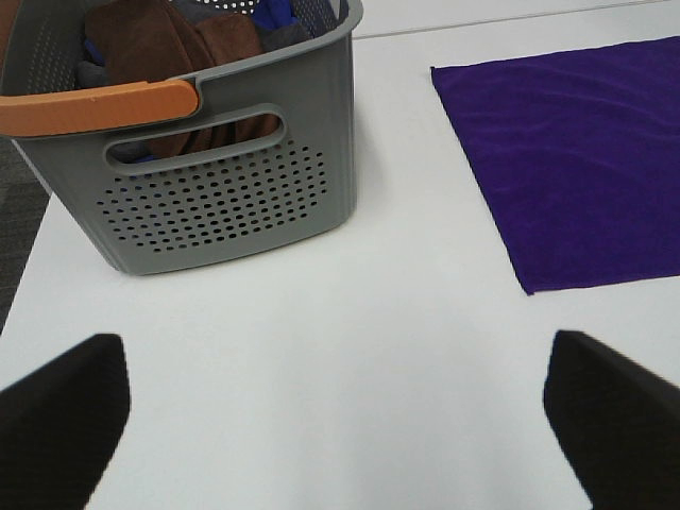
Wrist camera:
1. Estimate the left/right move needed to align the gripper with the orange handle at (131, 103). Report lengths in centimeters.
11.9 left
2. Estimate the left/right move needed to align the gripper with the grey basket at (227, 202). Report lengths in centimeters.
8.1 left
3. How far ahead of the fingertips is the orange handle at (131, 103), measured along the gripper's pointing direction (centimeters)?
21.8
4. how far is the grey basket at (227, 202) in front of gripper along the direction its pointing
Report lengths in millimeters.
289
